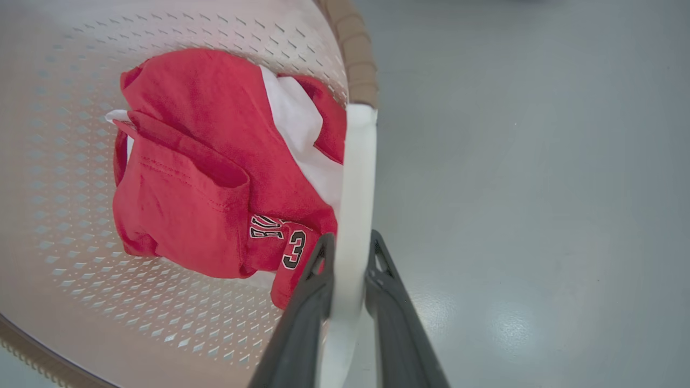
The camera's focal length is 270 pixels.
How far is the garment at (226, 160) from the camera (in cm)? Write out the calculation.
True span ≈ 14.2 cm
Edge pixels: (194, 270), (254, 65)
Span in the image = √((254 - 194)² + (270 - 65)²) = 214 px
Depth = focal length · true span / span in the image = 270 · 14.2 / 214 = 17.9 cm
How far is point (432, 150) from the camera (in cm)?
28.1
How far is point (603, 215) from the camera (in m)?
0.247
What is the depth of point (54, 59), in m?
0.179
